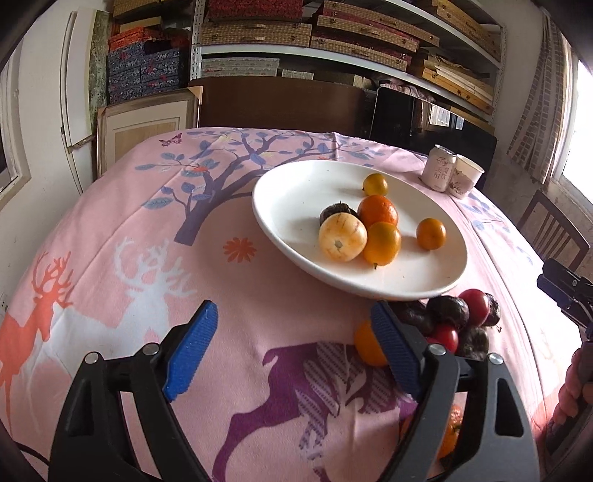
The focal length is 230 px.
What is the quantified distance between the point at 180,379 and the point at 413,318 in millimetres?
156

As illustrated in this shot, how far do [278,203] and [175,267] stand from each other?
0.428ft

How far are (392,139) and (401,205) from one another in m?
0.919

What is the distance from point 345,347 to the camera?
0.154 m

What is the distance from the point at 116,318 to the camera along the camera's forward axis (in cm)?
13.6

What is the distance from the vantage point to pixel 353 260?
0.207m

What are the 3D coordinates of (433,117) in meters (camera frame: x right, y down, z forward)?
(0.757, -0.688, 0.926)

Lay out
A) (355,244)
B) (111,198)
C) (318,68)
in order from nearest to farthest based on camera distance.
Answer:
(355,244) → (111,198) → (318,68)

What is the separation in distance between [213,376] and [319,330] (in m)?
0.085

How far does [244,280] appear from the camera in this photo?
18.9 centimetres

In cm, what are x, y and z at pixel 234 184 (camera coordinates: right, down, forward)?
(-8.2, -8.2, 30.3)

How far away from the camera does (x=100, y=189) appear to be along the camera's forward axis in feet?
0.839

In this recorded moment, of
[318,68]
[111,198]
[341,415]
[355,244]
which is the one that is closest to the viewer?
[341,415]

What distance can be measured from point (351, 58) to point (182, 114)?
870mm

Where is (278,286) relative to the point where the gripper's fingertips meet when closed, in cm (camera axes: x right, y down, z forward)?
(-1.2, 0.1, 5.9)

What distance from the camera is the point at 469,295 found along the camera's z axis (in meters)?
0.160

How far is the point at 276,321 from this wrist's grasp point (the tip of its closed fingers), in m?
0.044

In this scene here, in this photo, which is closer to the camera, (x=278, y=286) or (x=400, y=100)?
(x=278, y=286)

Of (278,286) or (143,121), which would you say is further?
(143,121)

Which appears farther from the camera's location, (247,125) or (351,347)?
(247,125)

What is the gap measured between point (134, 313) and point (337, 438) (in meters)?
0.174

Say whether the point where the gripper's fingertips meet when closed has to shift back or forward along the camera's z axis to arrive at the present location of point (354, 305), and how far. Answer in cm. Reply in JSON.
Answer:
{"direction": "forward", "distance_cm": 5.2}

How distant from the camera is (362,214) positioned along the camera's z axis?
0.736ft

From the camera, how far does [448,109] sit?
0.930 m

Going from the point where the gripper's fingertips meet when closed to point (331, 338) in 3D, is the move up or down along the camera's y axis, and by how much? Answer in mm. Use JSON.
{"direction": "down", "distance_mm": 36}

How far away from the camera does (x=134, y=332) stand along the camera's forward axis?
0.133 m

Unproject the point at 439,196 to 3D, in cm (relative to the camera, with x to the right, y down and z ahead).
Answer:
(29.3, -9.6, 38.5)
